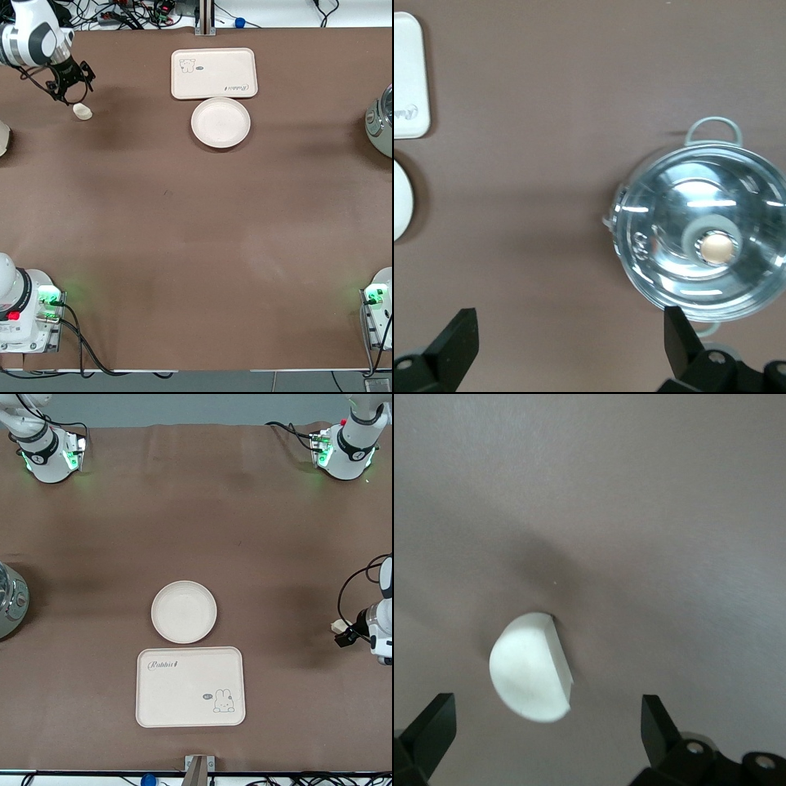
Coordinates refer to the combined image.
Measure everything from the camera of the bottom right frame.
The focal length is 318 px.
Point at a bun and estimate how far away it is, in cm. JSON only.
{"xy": [529, 667], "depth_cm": 18.8}
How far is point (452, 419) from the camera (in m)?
0.18
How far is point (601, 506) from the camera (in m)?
0.19
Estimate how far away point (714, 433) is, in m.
0.18
